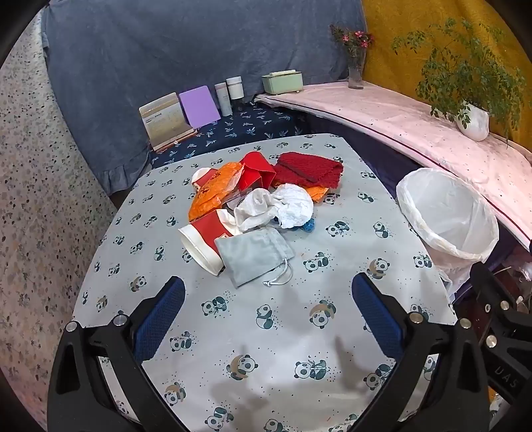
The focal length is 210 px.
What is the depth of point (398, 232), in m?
0.281
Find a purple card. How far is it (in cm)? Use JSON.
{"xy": [196, 101], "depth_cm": 90.4}
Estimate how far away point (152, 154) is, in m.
0.805
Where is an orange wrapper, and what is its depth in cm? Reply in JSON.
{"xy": [211, 194], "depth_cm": 32.9}
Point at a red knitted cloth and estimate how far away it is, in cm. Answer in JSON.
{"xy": [302, 170], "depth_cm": 37.8}
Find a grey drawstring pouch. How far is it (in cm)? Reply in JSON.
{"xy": [250, 254], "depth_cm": 28.7}
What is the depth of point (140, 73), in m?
0.657
